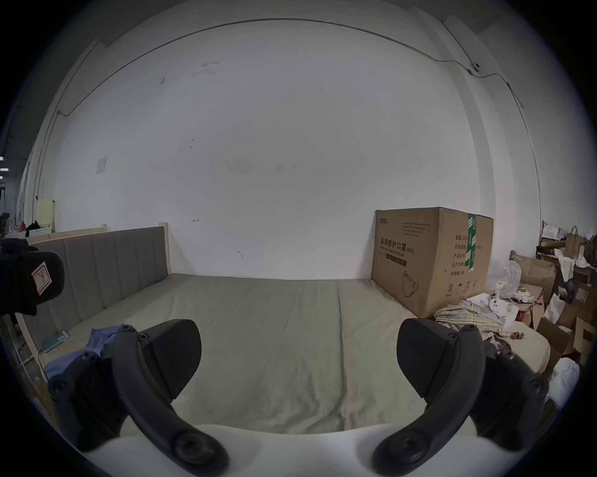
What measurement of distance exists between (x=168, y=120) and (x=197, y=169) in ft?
2.019

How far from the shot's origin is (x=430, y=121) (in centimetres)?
103.7

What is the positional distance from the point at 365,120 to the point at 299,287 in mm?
1265

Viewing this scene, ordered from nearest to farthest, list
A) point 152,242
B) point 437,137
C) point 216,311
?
1. point 216,311
2. point 152,242
3. point 437,137

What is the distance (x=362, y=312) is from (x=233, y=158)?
3.888ft

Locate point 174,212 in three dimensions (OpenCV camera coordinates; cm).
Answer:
(-90.2, -19.3, 107.2)

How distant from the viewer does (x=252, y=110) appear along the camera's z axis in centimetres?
102.7

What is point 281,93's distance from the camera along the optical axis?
102.2 cm

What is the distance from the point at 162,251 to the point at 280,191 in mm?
935

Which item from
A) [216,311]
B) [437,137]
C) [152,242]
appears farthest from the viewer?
[437,137]

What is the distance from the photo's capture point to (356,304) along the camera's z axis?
79.9 cm

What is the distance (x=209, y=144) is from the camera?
1.037 m

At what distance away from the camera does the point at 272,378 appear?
360mm

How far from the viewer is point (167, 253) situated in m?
1.070

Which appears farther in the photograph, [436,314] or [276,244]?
[276,244]

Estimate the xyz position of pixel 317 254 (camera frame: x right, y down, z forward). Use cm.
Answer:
(13.0, 10.2, 116.9)

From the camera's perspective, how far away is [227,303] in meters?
0.758

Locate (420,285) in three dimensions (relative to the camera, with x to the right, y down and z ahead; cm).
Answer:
(55.5, 21.3, 66.2)

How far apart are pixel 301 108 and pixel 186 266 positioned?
4.663 ft

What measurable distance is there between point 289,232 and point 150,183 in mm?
1186

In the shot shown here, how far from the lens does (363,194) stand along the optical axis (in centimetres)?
113.7

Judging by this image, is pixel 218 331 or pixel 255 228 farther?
pixel 255 228

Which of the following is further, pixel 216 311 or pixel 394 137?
pixel 394 137
